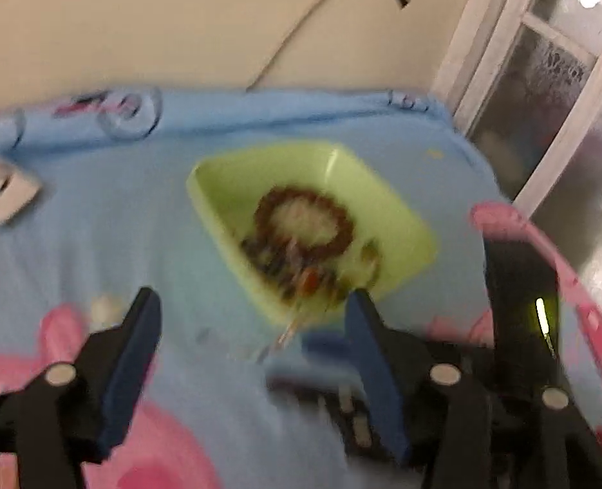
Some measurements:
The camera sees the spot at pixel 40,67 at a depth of 0.304 meters.
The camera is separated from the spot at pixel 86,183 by 0.330 meters.
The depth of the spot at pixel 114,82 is 0.366 meters.
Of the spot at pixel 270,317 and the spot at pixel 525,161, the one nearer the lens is the spot at pixel 270,317.
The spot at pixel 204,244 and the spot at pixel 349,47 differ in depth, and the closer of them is the spot at pixel 204,244.
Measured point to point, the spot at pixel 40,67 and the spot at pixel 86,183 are 0.133 meters apart.
